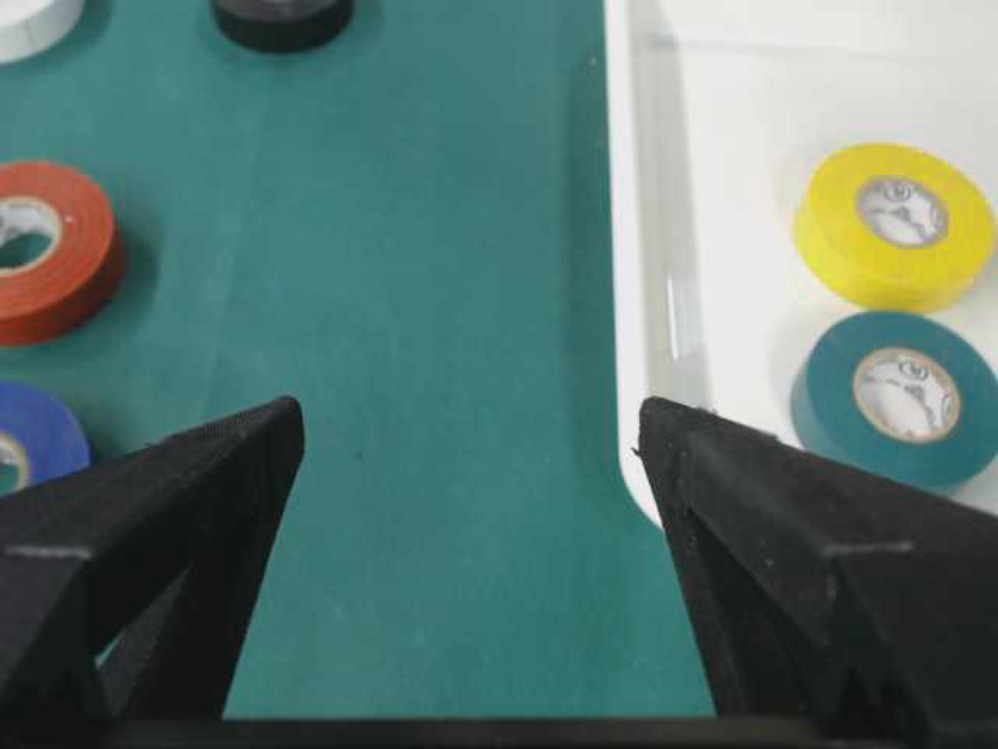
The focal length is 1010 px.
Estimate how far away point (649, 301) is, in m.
0.357
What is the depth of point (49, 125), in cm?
42.2
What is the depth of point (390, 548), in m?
0.333
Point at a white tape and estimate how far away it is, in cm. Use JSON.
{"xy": [25, 31], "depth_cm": 43.4}
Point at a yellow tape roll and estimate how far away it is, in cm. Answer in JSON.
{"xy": [895, 230], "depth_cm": 40.1}
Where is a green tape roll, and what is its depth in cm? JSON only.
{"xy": [895, 397], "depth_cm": 36.2}
